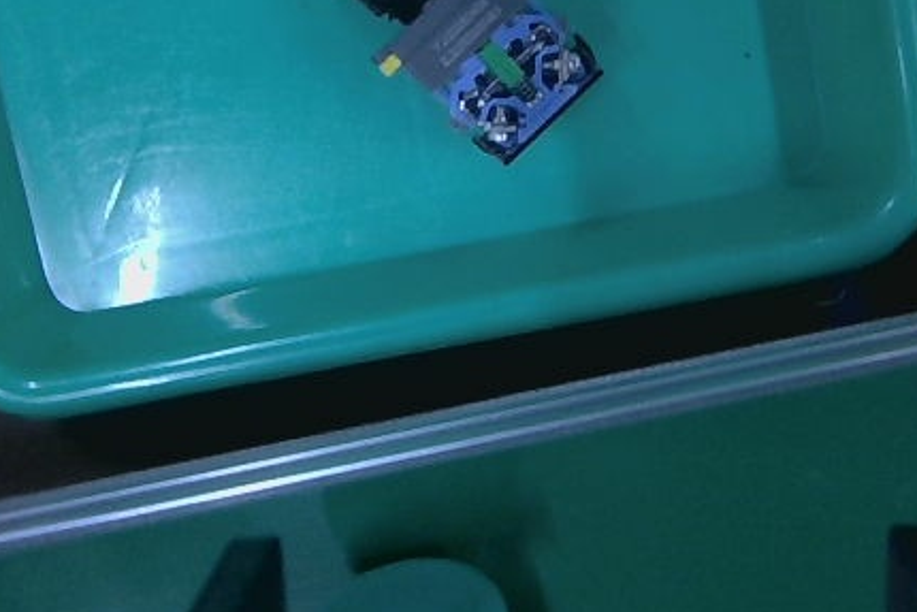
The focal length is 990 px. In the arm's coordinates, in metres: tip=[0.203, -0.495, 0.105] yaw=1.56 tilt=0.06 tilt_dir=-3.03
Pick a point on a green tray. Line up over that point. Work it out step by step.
Green tray: pixel (163, 184)
Where the gripper would land: (566, 474)
Offset right in the picture ≈ -0.102 m
Offset up in the picture ≈ 0.058 m
Picture right, in the arm's axes = (cos(yaw), sin(yaw)) = (cos(1.56), sin(1.56)) = (0.011, 1.000)
Picture up, in the arm's axes = (-sin(yaw), cos(yaw)) = (-1.000, 0.011)
Move = offset right * picture right + offset up * picture up = -0.102 * (0.011, 1.000) + 0.058 * (-1.000, 0.011) = (-0.059, -0.101) m
Target = tip + move = (0.203, -0.495) + (-0.059, -0.101) = (0.144, -0.596) m
Distance to move = sqrt((-0.059)^2 + (-0.101)^2) = 0.117 m
Already lined up (within 0.02 m)? 0.117 >= 0.02, so no
